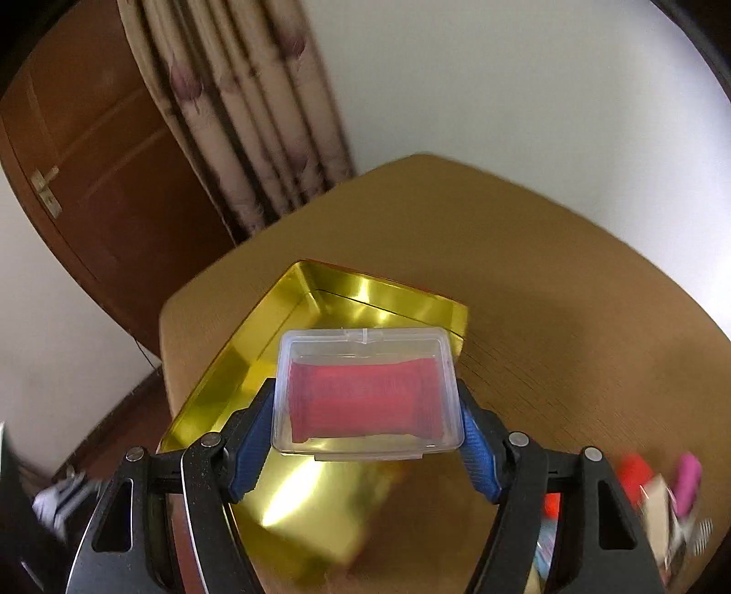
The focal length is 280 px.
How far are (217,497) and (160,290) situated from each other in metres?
1.030

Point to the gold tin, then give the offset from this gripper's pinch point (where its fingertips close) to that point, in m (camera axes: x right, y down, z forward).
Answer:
(256, 361), offset (-0.109, 0.020, 0.132)

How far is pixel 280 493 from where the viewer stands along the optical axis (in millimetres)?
209

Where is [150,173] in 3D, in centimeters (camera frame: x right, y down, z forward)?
(-60.4, -37.0, 55.4)

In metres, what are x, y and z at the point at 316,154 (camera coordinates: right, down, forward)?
(-0.142, -0.449, 0.742)

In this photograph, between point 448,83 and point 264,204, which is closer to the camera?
point 448,83

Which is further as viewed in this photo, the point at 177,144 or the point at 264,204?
the point at 264,204

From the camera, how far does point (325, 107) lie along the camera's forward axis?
0.645 m

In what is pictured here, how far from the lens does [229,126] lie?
584mm

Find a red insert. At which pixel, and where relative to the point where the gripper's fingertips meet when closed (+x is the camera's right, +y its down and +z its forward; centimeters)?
(366, 393), offset (-0.1, -0.5, -3.2)

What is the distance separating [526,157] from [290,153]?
0.626 m

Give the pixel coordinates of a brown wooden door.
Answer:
(91, 151)

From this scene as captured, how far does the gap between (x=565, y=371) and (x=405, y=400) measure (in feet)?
0.710

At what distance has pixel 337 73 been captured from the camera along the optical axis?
1.646 ft

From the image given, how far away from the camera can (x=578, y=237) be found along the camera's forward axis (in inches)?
11.83

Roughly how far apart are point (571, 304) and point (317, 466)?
31.2 centimetres

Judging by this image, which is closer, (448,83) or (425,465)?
(425,465)

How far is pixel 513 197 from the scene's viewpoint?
389 mm

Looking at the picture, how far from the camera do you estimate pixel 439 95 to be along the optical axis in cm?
37.9

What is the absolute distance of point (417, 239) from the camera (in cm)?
38.5
